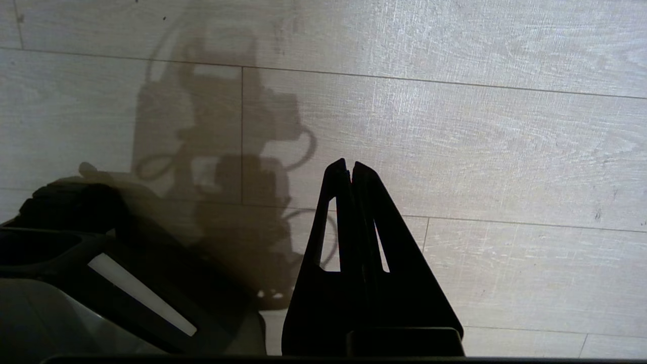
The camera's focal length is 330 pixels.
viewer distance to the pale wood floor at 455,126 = 45.0 cm
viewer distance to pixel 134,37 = 41.8 cm
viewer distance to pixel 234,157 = 46.6 cm
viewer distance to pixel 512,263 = 51.4 cm
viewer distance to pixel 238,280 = 52.4 cm
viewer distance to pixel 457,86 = 43.4 cm
